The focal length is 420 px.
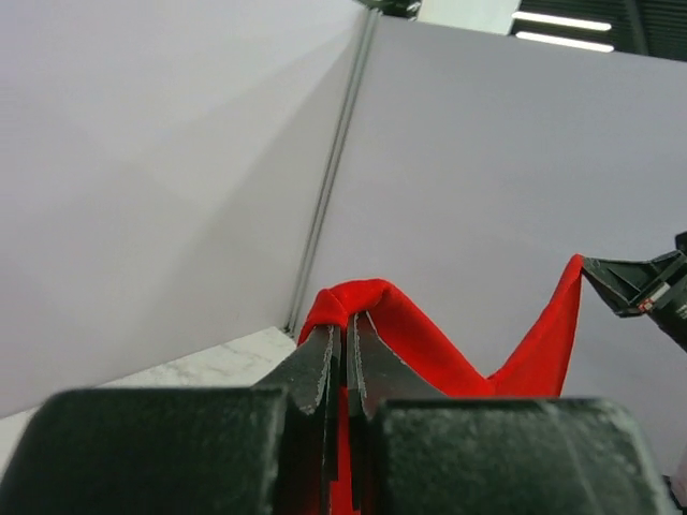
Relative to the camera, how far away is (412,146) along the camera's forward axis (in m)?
1.038

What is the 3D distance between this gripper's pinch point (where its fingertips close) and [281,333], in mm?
1190

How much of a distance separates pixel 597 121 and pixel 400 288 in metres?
0.572

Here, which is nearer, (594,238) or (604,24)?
(594,238)

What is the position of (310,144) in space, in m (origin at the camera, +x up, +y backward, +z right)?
(0.300, -1.094, -0.100)

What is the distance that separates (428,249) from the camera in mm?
1048

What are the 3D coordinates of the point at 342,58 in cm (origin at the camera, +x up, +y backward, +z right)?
(50.3, -104.7, -1.6)

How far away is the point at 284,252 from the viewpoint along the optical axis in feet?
3.971

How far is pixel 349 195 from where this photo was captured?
1.168m

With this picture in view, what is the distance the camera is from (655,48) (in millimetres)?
2540

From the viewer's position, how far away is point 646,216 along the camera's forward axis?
774 mm

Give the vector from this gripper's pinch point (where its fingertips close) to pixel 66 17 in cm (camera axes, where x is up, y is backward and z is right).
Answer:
(36.9, -45.4, -40.9)

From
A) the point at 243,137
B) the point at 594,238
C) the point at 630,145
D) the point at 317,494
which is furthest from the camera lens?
the point at 243,137

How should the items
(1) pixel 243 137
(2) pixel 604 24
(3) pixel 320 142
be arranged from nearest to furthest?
1. (1) pixel 243 137
2. (3) pixel 320 142
3. (2) pixel 604 24

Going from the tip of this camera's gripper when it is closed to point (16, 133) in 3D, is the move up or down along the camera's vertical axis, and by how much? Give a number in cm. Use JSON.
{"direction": "up", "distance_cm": 20.7}

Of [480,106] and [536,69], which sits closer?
[536,69]

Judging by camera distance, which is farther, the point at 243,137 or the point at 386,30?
the point at 386,30

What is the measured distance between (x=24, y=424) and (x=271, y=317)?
2.106 ft

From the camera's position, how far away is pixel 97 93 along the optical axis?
67.5 cm

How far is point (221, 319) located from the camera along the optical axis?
1132mm

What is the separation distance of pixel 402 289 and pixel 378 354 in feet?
3.348

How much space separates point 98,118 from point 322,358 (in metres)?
0.770

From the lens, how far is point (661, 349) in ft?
2.574

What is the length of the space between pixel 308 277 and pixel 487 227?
0.573 meters

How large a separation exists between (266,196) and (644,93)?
817 millimetres

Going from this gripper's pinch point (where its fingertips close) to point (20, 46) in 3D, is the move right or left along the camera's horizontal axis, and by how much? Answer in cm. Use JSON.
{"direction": "left", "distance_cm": 45.7}

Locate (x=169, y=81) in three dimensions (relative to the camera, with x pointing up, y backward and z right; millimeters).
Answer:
(322, -751, -325)
